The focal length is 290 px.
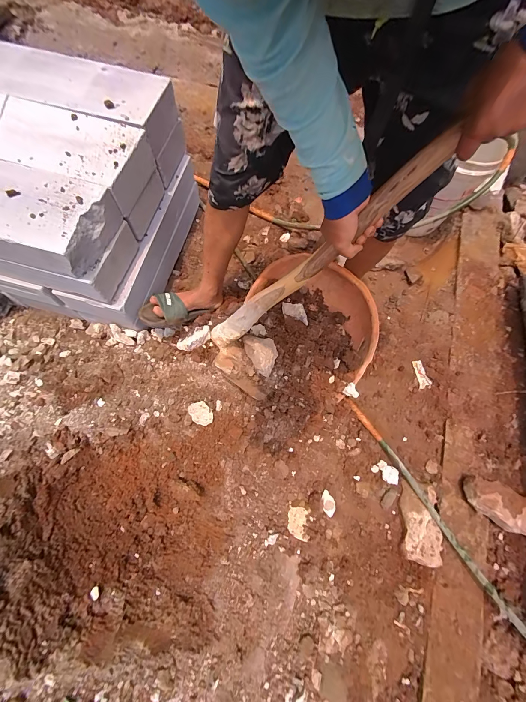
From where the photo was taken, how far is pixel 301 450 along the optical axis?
0.89 metres

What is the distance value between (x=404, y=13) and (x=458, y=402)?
1.04m

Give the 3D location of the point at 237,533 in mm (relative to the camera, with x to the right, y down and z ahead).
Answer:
(-64, 468, 752)

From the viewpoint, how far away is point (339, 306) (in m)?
0.99

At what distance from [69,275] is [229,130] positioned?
18.80 inches

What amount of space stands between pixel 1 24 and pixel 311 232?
7.446ft

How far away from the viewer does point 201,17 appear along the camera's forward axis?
1776mm

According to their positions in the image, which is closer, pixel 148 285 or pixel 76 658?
pixel 76 658

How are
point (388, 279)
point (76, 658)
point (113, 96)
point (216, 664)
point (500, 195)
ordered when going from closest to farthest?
point (76, 658), point (216, 664), point (113, 96), point (388, 279), point (500, 195)

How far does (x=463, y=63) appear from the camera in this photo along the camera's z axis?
392mm

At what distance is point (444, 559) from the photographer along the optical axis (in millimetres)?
870

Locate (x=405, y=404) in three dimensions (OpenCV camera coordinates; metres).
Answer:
(0.505, 0.189, 1.041)

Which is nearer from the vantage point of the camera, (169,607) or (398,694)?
(169,607)

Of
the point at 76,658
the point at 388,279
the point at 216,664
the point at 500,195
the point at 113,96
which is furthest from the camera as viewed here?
the point at 500,195

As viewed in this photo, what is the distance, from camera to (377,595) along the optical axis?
2.760 feet

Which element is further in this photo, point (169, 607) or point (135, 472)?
point (135, 472)

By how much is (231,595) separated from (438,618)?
623 mm

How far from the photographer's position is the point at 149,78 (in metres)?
0.80

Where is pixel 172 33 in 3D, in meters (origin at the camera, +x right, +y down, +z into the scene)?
(-0.547, -1.929, 1.781)

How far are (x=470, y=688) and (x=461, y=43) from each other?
138.1 centimetres

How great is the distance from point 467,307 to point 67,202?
4.466 feet

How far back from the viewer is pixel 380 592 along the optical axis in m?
0.85

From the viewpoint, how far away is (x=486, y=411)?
1026mm
